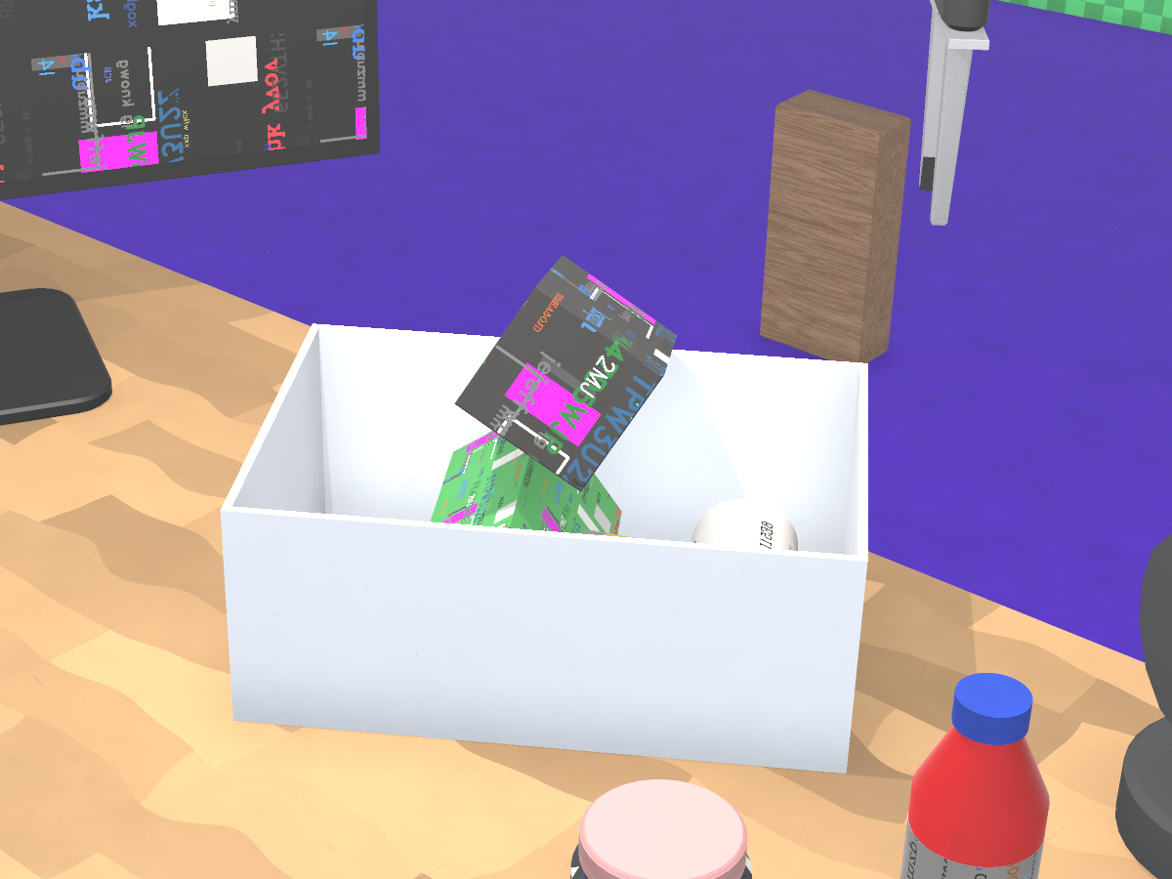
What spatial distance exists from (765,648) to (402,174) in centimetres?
274.7

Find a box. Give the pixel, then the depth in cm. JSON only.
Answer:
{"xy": [569, 373], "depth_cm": 106.8}

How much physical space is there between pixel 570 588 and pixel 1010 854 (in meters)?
0.259

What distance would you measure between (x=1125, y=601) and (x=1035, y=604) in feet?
0.353

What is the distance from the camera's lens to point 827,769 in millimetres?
1083

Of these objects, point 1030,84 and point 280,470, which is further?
point 1030,84

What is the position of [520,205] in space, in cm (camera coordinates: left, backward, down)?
(10.6, -361.9, -37.5)

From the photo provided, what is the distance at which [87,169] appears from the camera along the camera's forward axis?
1.392 metres

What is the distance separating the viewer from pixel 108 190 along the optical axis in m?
3.629

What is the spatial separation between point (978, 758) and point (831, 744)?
0.207 meters

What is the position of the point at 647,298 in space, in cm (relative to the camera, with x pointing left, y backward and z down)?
(-9.0, -332.8, -20.8)

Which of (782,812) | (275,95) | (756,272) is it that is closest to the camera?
(782,812)

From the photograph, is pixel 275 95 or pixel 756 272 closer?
pixel 275 95

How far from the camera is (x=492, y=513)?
1.110 meters

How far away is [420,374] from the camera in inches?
48.31

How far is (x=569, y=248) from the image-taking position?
347.7cm

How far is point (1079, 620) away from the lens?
260.0 centimetres

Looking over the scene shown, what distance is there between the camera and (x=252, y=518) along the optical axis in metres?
1.050
